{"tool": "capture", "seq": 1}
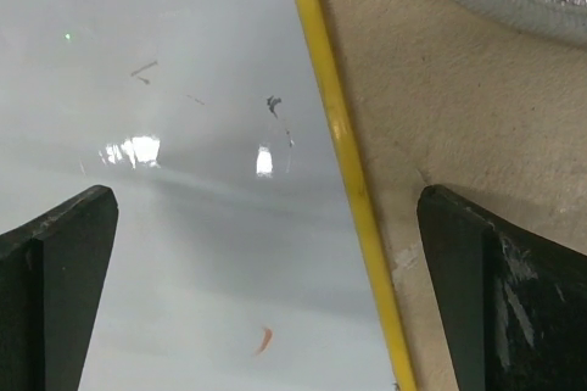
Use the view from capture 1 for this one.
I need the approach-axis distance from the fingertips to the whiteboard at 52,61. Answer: 48 millimetres
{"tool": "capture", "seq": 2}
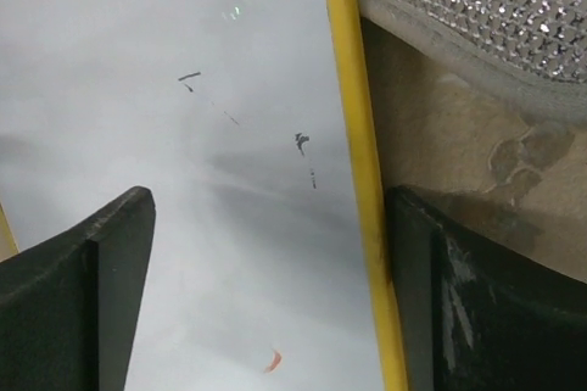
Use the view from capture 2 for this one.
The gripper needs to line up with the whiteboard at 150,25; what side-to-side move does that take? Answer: left by 37 millimetres
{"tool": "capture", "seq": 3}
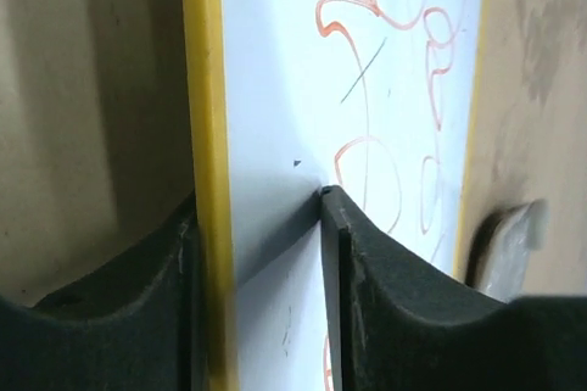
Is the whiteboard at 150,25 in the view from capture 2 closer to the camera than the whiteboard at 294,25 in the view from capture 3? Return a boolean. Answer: false
